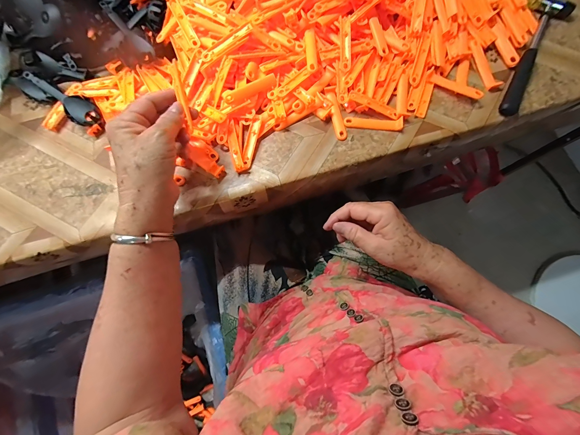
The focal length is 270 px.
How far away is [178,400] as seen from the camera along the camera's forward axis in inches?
11.43

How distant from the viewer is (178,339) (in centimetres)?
29.6

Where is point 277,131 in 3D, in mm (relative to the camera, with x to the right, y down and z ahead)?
(-18, -119, 372)

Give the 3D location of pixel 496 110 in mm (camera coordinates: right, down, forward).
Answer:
(289, -150, 376)

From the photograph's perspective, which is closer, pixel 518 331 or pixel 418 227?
pixel 518 331

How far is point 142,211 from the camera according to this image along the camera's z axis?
0.25 m

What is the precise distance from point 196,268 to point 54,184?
0.32 metres

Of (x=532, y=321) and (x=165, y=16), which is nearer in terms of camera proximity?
(x=532, y=321)

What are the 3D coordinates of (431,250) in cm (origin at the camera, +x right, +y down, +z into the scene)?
(16.5, 3.8, 31.2)

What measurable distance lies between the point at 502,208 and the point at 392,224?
3.857ft

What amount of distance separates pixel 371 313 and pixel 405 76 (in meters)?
0.33

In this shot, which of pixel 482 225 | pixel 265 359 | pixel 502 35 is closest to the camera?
pixel 265 359

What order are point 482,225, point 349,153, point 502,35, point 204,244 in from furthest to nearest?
point 482,225 → point 204,244 → point 502,35 → point 349,153

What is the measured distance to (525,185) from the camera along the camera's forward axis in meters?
1.18

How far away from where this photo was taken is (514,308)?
0.30 meters

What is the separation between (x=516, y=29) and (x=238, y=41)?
16.67 inches

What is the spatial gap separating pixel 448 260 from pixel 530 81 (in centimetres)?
31.6

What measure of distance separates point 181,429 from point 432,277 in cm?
29.8

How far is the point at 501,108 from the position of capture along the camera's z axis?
1.220 feet

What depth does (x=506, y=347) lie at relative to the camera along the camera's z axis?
21.5cm

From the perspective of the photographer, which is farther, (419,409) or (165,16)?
(165,16)

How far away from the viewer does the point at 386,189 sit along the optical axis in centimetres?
119.6

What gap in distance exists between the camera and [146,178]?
24.5cm
